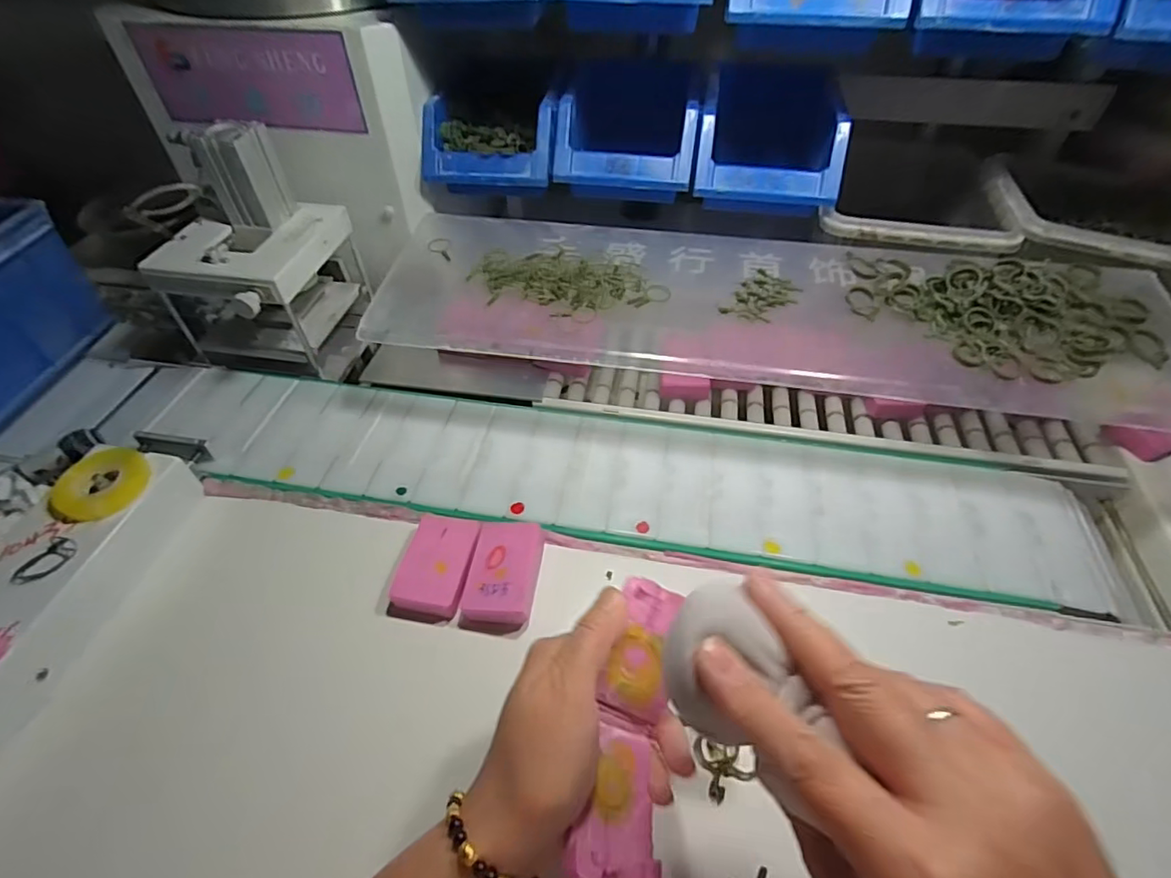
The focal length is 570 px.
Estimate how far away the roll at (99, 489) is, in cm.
39.9
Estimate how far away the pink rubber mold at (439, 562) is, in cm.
39.7
